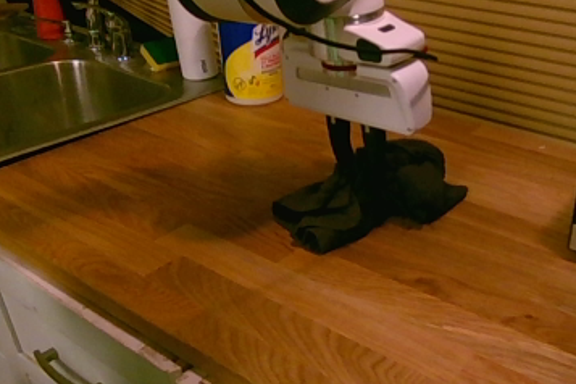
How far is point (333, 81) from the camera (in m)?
0.718
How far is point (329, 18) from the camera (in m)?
0.643
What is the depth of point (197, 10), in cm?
62.5
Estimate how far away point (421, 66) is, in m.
0.661
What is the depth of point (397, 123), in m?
0.679
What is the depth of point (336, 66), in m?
0.684
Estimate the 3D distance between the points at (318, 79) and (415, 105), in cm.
13.7
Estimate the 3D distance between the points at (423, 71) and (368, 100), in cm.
6.9
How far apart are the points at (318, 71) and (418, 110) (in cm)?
13.8
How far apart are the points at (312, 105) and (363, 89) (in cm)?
8.8
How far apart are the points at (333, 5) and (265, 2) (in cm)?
6.2
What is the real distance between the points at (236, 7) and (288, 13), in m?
0.058
